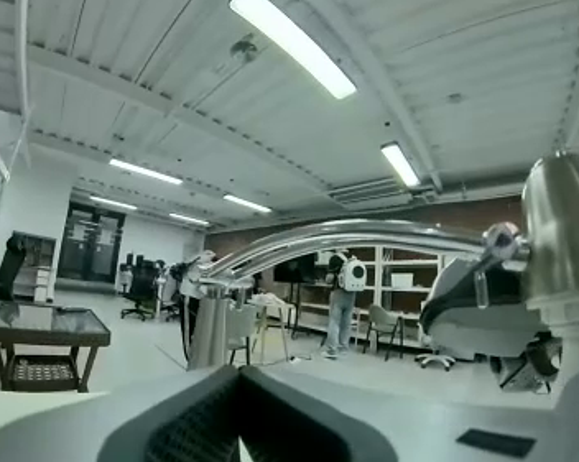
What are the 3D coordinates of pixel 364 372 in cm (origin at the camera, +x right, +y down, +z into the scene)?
(94.3, 165.4, 274.8)

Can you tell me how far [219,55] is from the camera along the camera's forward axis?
6.209 feet

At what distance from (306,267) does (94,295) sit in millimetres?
4363

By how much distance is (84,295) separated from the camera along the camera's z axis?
13.414 feet

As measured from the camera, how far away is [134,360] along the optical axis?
78.02 inches

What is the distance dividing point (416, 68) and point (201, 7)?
1.89m

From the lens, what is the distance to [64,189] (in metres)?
3.44

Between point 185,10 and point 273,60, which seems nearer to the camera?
point 185,10

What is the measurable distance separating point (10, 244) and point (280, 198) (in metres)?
4.56

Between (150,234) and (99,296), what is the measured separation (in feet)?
5.66

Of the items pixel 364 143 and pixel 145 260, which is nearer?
pixel 364 143

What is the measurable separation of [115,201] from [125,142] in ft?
5.40

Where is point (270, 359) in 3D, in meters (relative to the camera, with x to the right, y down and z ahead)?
(-0.187, 1.599, 2.890)

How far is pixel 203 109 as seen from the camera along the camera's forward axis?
2.61m

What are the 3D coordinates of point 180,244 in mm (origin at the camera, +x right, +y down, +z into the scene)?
(-2255, 273, 4798)

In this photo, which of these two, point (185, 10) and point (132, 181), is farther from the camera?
point (132, 181)

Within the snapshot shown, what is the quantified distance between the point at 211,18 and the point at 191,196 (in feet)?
11.72

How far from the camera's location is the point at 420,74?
207.9cm

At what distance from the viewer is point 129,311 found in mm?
3716

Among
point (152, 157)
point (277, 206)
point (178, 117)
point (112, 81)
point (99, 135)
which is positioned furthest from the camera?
point (277, 206)

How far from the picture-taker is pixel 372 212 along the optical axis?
4975 mm

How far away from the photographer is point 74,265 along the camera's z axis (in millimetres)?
3686

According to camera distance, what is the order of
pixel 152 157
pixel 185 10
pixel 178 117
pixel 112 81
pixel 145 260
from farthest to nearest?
pixel 145 260 → pixel 152 157 → pixel 178 117 → pixel 112 81 → pixel 185 10
